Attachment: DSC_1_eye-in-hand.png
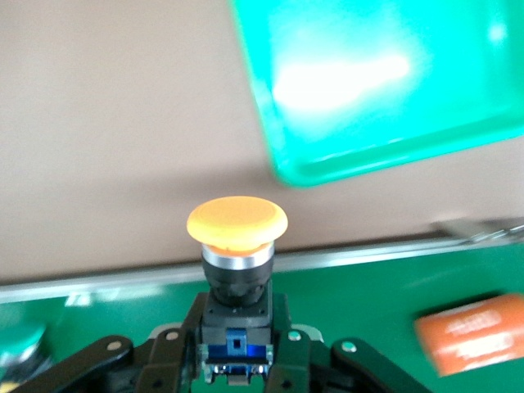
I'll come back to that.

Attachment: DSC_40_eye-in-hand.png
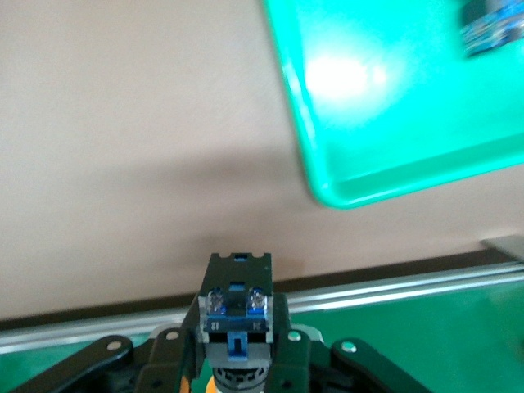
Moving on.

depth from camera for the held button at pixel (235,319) 12.1 cm
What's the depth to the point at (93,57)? 26.9 cm
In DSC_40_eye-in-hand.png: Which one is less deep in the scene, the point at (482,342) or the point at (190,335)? the point at (190,335)
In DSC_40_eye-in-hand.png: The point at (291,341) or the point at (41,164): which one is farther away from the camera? the point at (41,164)
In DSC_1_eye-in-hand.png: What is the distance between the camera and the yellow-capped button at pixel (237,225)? 11.9 cm
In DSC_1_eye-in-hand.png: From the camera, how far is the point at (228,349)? 12.8 cm
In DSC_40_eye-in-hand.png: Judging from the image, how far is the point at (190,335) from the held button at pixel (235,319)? 1.9 cm
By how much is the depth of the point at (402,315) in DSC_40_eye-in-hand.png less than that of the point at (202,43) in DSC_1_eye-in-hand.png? 6.3 cm
